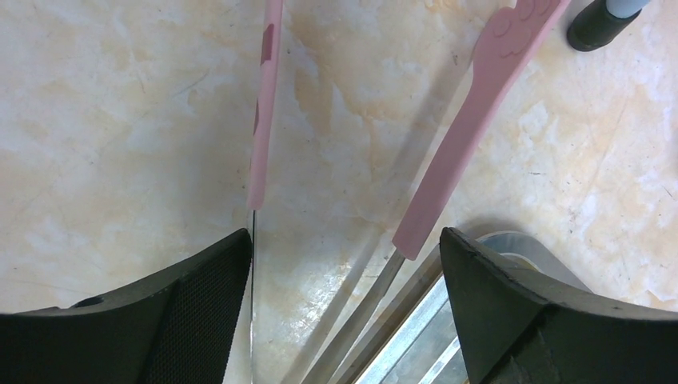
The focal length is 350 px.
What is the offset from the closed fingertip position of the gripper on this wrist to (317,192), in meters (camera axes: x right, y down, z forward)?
(-0.012, -0.019, 0.007)

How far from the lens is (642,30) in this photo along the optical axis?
0.585 ft

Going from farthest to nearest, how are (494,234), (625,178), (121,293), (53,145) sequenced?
(625,178) > (494,234) > (53,145) > (121,293)

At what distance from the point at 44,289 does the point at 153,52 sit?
105 mm

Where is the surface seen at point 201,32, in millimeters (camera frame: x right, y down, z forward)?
(-55, -62, 133)

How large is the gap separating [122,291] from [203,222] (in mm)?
66

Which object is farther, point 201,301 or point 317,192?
point 317,192

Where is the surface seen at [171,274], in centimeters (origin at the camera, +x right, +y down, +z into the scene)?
(-4.7, 2.2, 9.3)

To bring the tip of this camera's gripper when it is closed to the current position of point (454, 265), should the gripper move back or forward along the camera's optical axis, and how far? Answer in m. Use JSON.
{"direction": "back", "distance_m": 0.020}

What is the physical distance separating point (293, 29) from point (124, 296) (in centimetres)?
11.4

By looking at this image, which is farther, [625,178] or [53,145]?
[625,178]

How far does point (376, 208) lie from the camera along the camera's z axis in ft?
0.539

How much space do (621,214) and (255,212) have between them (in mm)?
206

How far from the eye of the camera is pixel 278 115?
0.146m

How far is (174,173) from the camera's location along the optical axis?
14.1cm

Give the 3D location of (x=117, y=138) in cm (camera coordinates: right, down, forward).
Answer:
(-8.9, -2.1, 13.4)

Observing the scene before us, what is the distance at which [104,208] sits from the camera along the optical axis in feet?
0.452

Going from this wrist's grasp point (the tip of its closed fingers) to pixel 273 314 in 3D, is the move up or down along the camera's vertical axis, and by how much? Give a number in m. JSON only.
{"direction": "down", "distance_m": 0.038}

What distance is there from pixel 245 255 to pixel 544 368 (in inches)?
4.23

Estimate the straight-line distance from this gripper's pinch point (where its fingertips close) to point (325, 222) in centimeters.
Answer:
1.5

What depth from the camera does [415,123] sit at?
6.30 inches

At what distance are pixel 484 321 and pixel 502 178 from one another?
9.5 centimetres

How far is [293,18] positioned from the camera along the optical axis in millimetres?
140

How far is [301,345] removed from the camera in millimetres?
170

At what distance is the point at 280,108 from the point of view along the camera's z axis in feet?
0.477

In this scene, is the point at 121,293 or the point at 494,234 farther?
the point at 494,234

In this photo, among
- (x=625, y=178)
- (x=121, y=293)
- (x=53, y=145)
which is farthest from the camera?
(x=625, y=178)
